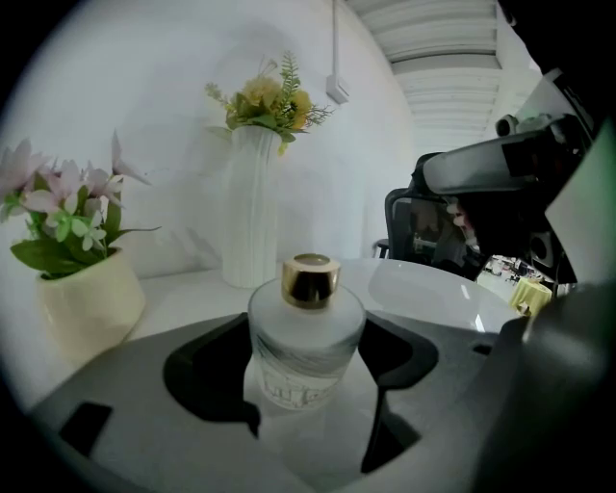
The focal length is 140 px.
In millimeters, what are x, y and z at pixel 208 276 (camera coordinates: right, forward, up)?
(-176, 225, -57)

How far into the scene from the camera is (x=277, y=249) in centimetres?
38.0

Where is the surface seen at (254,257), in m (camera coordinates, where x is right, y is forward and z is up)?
(-0.081, 0.214, -0.019)

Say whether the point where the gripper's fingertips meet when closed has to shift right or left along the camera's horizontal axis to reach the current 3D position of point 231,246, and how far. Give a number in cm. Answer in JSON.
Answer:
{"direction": "left", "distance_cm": 12.3}

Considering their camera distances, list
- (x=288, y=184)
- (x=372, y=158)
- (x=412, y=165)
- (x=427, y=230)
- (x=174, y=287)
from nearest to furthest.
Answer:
(x=174, y=287), (x=288, y=184), (x=427, y=230), (x=372, y=158), (x=412, y=165)

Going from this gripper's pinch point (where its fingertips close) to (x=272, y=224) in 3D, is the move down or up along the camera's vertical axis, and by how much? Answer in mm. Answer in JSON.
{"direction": "up", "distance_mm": 86}

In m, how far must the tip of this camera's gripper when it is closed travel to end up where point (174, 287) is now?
0.229

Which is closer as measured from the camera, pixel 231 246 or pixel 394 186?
pixel 231 246

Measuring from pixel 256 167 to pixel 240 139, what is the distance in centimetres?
4.8

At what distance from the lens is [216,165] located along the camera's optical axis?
0.230m

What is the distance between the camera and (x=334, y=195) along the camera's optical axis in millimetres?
505

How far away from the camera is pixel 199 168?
0.210 m

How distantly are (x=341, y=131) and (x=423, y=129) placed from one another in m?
2.883

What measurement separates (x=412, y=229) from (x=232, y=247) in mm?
651

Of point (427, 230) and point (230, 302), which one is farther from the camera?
point (427, 230)

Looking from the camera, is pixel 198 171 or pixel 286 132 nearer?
pixel 286 132

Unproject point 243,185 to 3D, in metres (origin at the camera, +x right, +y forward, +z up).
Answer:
(-0.090, 0.184, 0.083)

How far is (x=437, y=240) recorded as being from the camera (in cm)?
47.2

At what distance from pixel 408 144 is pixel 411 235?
1.628 meters

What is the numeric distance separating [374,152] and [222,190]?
31.50 inches

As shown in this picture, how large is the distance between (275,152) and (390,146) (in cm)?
109.0

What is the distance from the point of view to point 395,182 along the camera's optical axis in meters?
1.054

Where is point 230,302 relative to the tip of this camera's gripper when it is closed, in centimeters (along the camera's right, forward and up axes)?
(-11.4, 6.8, -2.6)

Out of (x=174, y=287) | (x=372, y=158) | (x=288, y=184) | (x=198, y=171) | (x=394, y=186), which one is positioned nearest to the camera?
(x=174, y=287)

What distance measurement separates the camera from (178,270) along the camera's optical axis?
22.1cm

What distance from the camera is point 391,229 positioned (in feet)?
1.984

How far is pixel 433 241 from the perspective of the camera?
1.591ft
